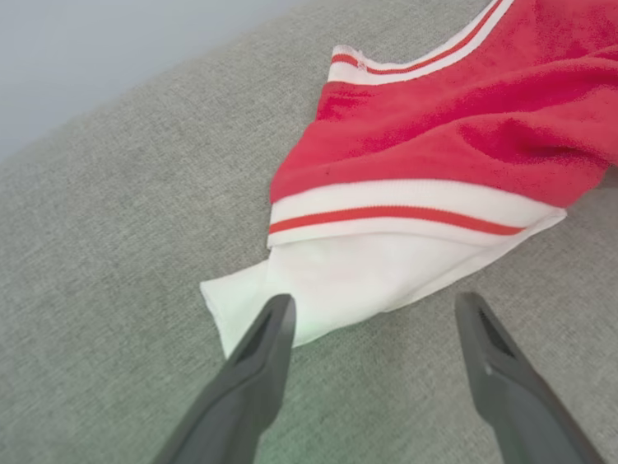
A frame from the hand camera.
<question>What is the depth value of point (91, 14)? Tell me briefly.</question>
<answer>Estimated at 299mm.</answer>
<question>What is the depth value of point (130, 209)? Tell me briefly.</question>
<answer>Estimated at 208mm.</answer>
<question>What is the depth value of point (174, 313)? Tell me briefly.</question>
<answer>Estimated at 174mm.</answer>
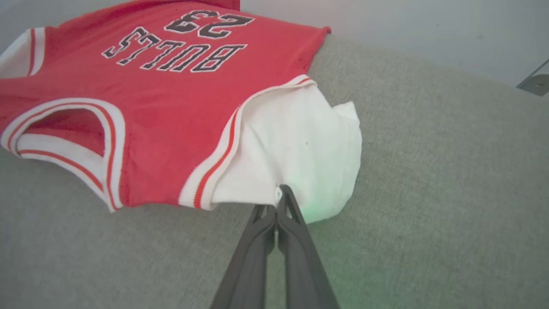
<question>What is the depth value of point (55, 267)? Tell me briefly.</question>
<answer>Estimated at 151mm.</answer>
<question>What is the depth value of point (489, 278)? Tell me briefly.</question>
<answer>Estimated at 133mm.</answer>
<question>What is the depth value of point (200, 79)? Tell me briefly.</question>
<answer>Estimated at 201mm.</answer>
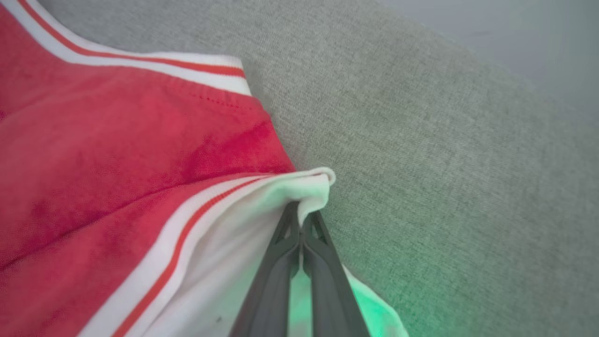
<question>What is the depth value of point (356, 273)? Tell me briefly.</question>
<answer>Estimated at 96mm.</answer>
<question>What is the depth value of point (200, 194)? Tell me briefly.</question>
<answer>Estimated at 93mm.</answer>
<question>What is the depth value of point (197, 53)? Tell me briefly.</question>
<answer>Estimated at 113mm.</answer>
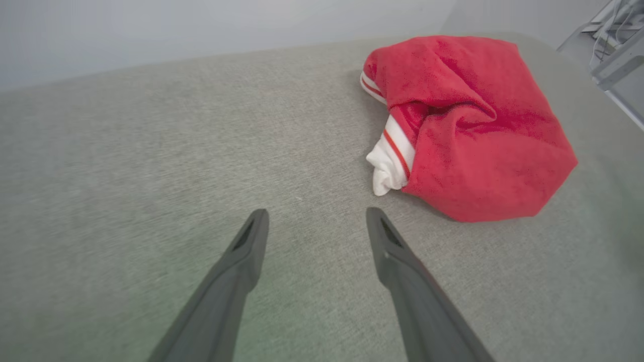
<question>What is the depth value of point (130, 62)? Tell me briefly.</question>
<answer>Estimated at 342mm.</answer>
<question>What is the depth value of point (259, 170)? Tell me briefly.</question>
<answer>Estimated at 183mm.</answer>
<question>What is the depth value of point (136, 278)? Tell me briefly.</question>
<answer>Estimated at 133mm.</answer>
